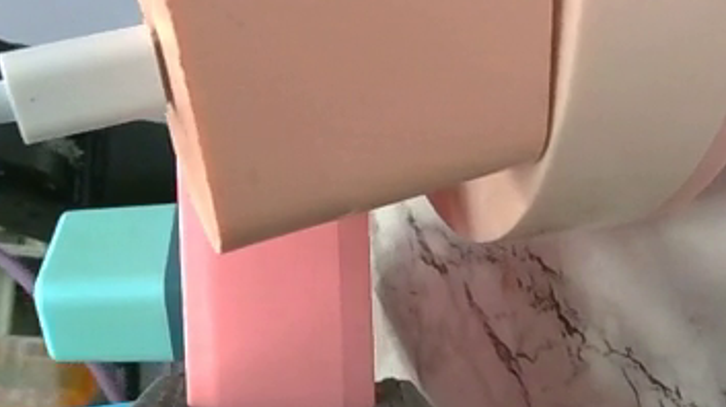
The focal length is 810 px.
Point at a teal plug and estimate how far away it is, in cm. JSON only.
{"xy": [110, 276], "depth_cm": 18.3}
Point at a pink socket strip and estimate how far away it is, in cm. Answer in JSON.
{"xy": [280, 311], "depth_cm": 12.3}
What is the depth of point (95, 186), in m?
0.420
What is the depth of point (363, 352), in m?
0.125
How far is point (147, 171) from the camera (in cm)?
42.8
